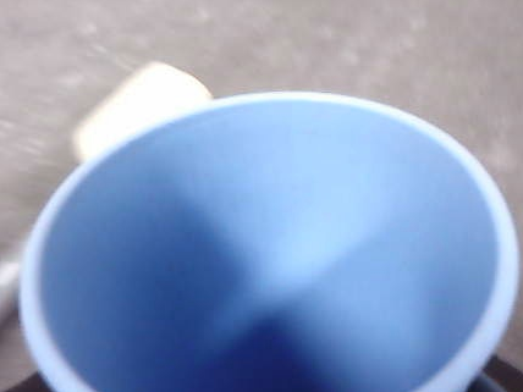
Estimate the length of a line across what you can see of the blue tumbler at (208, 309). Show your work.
Physical size ≈ 6.6 cm
Opposite edges: (22, 309), (511, 309)
Size in the image = 511 − 22 = 489 px
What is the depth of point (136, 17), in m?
0.479
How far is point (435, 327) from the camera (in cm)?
10.8
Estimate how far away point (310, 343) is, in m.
0.149
